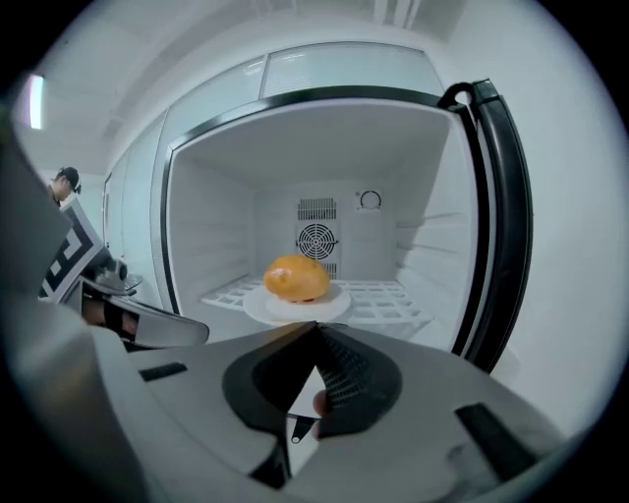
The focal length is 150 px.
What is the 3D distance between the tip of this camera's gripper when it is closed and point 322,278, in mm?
91

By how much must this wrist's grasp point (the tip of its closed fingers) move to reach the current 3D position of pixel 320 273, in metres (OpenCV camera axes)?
(0.014, -0.019, 0.090)

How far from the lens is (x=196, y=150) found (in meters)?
0.151

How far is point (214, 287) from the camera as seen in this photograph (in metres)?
0.244

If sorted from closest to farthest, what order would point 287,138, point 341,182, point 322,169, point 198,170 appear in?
point 287,138
point 198,170
point 322,169
point 341,182

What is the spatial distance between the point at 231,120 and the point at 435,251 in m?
0.296

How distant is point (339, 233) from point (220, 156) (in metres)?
0.266

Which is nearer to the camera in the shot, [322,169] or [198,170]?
[198,170]

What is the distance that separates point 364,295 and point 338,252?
11.9 centimetres

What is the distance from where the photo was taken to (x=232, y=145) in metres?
0.160

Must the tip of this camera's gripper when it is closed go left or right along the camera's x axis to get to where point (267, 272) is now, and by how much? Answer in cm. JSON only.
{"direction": "left", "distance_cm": 5.8}

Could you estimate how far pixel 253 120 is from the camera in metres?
0.124

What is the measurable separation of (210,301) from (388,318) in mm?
266

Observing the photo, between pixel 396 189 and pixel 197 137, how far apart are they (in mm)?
344

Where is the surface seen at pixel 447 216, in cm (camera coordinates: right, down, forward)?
(15.0, -3.6, 13.3)

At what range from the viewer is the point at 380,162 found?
0.215 metres

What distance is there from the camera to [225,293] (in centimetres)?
24.1

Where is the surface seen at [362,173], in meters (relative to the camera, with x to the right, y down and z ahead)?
(0.092, -0.148, 0.268)

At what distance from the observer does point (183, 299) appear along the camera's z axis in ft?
0.583

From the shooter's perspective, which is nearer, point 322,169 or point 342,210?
point 322,169

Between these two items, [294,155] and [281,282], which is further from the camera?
[294,155]

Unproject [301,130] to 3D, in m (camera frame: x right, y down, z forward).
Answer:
(-0.017, -0.139, 0.147)

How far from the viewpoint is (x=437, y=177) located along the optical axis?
140 mm

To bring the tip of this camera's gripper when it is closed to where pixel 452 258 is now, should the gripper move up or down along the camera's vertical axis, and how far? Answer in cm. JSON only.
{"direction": "up", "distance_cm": 4.1}

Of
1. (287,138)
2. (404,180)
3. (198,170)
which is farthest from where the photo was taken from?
(404,180)

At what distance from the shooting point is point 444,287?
13.9 centimetres

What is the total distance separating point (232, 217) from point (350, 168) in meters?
0.260
